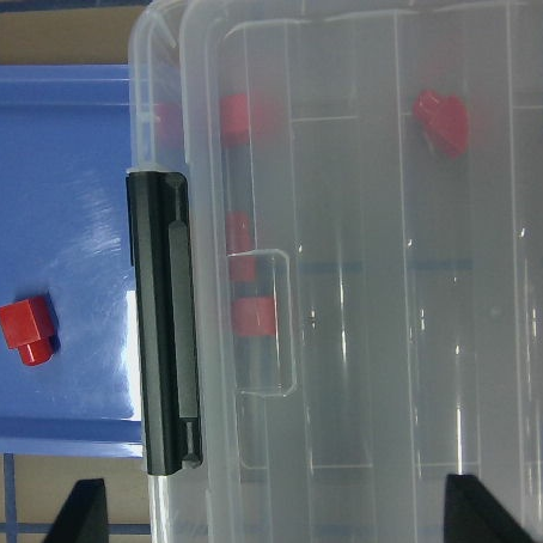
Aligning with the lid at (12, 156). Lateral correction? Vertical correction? left by 206 mm / up by 137 mm
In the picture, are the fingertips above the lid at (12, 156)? no
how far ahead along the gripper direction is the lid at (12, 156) 344 mm
